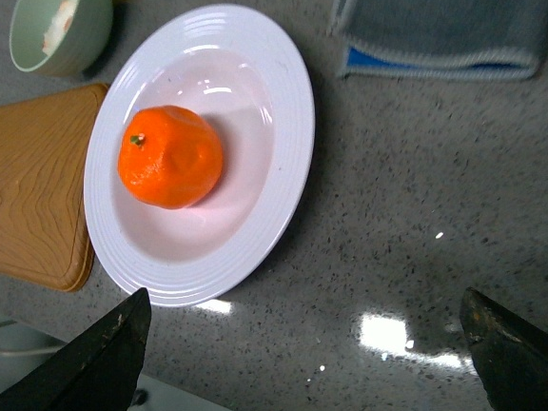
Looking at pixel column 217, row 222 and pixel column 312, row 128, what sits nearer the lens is pixel column 312, row 128.
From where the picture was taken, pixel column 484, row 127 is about 207 millimetres away.
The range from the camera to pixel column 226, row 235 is 258 millimetres.
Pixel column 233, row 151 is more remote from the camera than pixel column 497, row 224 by 94 millimetres.
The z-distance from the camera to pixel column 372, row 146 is 239 millimetres.
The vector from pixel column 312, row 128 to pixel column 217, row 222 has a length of 103 millimetres.
